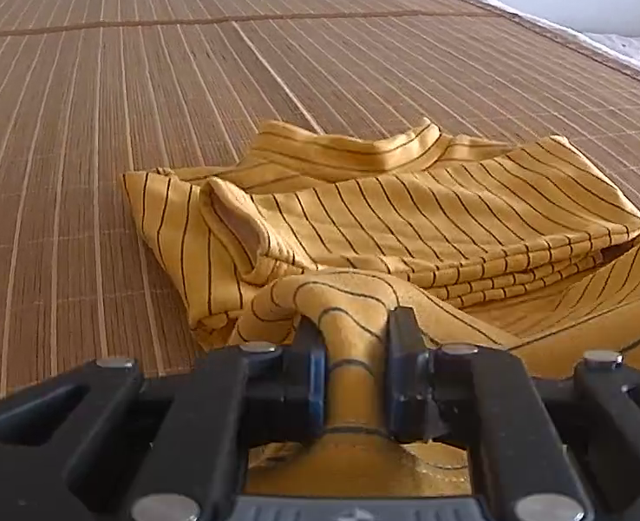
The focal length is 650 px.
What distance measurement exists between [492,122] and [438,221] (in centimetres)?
25.9

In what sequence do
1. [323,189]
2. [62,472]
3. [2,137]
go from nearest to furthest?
1. [62,472]
2. [323,189]
3. [2,137]

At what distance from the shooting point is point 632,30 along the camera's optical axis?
2.242m

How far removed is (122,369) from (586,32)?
98.17 inches

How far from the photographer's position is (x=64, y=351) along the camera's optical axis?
33.7 cm

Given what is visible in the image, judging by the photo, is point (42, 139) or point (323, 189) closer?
point (323, 189)

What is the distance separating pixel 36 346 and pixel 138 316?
6.3cm

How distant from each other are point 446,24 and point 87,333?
2.649 ft

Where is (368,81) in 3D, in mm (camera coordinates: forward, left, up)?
(697, -54, 198)

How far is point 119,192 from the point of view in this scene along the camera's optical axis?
1.560 ft

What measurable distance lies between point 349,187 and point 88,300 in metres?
0.180

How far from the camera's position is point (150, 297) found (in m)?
0.382

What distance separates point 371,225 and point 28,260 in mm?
225

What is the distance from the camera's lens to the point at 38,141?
535 millimetres

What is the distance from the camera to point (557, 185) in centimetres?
43.8

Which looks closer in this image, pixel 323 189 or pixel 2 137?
pixel 323 189

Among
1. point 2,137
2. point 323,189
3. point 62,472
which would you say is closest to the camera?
point 62,472

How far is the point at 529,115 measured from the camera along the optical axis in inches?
24.92

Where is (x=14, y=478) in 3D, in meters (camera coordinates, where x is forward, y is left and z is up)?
(0.068, 0.036, -0.027)

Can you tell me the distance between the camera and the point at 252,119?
599 millimetres

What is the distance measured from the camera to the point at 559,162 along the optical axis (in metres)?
0.460

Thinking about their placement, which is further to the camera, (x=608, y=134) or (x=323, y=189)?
(x=608, y=134)

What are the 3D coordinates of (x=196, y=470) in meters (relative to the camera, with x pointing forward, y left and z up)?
(0.073, 0.015, -0.025)
